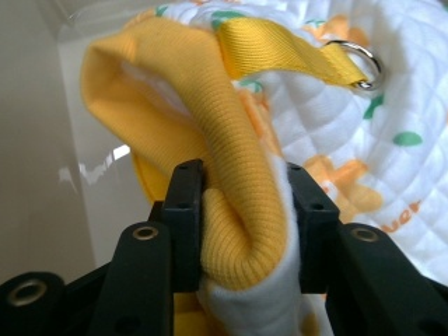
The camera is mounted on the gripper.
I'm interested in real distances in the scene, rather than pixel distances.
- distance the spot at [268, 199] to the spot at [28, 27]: 15.6 centimetres.
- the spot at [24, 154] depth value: 11.7 centimetres.
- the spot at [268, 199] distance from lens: 7.5 centimetres.
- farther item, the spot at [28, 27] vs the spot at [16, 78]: The spot at [28, 27].
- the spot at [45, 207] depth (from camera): 12.3 centimetres.
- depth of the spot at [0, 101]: 11.0 centimetres.
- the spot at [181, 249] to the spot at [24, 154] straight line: 8.7 centimetres.
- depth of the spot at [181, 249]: 7.2 centimetres.
